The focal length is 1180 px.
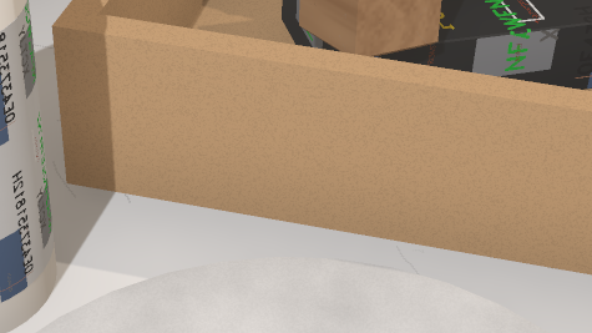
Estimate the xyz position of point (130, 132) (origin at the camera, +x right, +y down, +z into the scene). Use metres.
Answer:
(-0.065, -0.013, 0.465)

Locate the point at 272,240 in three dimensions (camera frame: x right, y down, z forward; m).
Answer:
(-0.009, 0.029, 0.466)

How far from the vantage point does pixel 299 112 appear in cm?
44.2

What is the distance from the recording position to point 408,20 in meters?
0.484

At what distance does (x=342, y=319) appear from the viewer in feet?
1.365

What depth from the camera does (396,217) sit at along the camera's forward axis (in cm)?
46.1

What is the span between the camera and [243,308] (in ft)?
1.369

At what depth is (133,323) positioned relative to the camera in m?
0.408

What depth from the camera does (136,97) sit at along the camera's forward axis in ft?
1.491

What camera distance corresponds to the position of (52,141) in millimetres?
511

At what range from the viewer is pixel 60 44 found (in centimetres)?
44.7
